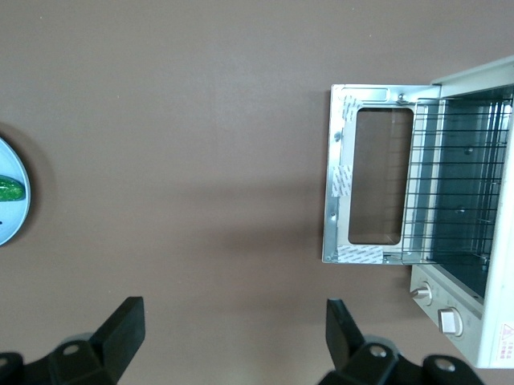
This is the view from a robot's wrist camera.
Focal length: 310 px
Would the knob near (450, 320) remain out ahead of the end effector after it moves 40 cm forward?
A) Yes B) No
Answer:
B
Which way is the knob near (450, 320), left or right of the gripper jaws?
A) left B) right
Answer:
B
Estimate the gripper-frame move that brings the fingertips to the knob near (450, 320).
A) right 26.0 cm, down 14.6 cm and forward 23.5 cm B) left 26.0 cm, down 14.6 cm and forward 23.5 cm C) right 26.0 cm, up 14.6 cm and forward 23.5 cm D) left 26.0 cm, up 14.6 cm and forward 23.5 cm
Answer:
A
